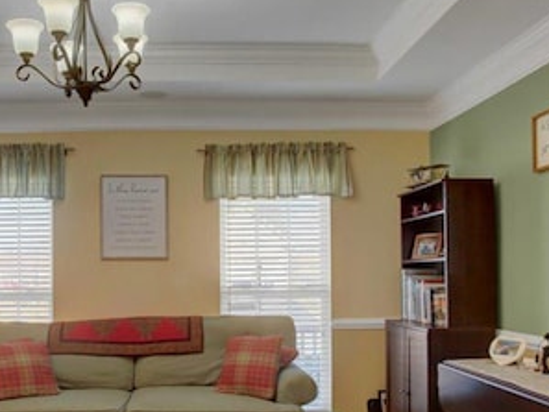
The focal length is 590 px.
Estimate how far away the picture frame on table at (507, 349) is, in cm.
313.5
